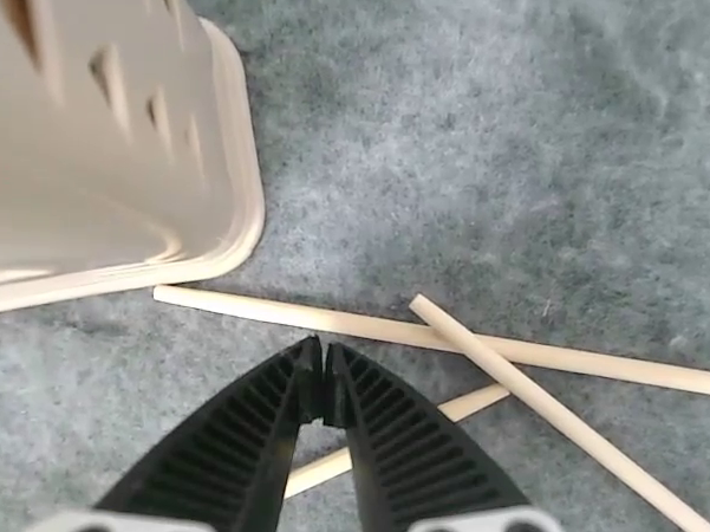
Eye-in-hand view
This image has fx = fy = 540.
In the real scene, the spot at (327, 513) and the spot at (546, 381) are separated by sixty-eight millimetres, point to point.
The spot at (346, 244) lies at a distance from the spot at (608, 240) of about sixty-nine millimetres.
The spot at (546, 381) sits one hundred forty-one millimetres from the camera.
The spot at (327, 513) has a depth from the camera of one hundred forty-four millimetres.
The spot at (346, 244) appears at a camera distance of one hundred forty-seven millimetres.
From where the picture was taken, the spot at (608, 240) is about one hundred forty-two millimetres away.
